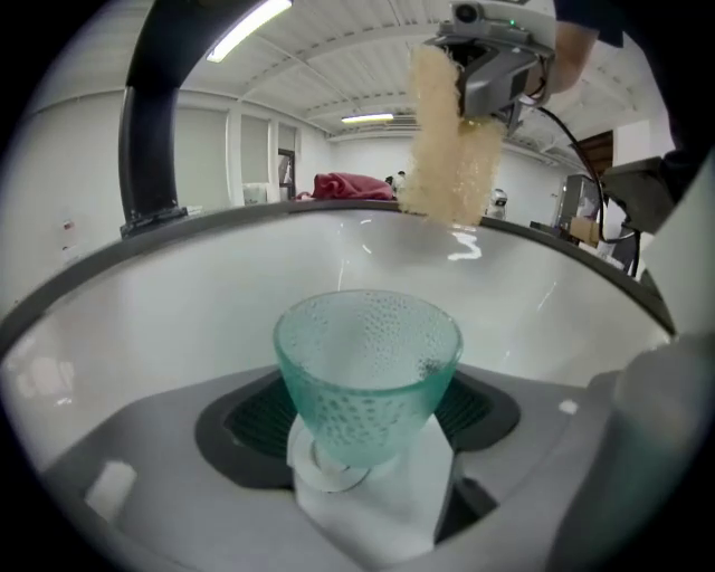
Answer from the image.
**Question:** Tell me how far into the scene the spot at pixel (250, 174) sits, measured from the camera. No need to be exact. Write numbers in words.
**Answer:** Nine feet

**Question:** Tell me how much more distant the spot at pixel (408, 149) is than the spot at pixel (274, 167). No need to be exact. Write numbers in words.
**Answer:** Two feet

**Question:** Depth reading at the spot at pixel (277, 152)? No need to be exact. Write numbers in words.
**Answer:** Ten feet

